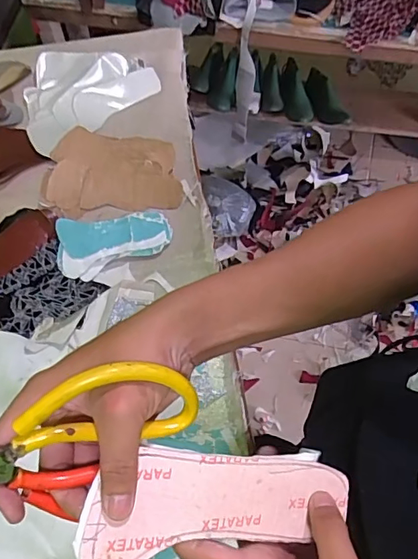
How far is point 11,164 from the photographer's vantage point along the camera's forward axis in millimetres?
858

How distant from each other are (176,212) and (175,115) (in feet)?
0.693

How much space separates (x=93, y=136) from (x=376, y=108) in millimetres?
1068

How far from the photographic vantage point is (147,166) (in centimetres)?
83.6

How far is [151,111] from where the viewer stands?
0.935 metres

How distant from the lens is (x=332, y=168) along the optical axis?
1.801 metres

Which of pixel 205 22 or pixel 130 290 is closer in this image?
pixel 130 290

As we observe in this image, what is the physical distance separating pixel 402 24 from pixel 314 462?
1.151 metres

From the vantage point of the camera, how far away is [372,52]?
119.1cm

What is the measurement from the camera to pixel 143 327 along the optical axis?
293 millimetres

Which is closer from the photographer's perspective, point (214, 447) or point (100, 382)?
point (100, 382)

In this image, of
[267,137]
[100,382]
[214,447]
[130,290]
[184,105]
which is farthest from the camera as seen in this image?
[267,137]

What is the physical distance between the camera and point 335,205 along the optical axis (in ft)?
5.705

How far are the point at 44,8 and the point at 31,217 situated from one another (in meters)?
0.696

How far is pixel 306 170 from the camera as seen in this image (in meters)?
1.756

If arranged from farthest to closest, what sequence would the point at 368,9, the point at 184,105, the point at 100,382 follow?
the point at 368,9, the point at 184,105, the point at 100,382

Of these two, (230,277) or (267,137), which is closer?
(230,277)

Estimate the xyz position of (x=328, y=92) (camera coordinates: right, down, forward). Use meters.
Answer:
(0.358, -0.545, 1.554)

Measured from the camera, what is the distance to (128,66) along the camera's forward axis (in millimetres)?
945

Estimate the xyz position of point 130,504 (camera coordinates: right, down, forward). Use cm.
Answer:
(-4.4, 12.8, 26.4)

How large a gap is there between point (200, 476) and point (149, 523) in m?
0.040

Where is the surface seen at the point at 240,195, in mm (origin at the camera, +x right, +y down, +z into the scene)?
(102, -253, 1599)

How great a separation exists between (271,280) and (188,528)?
0.165m
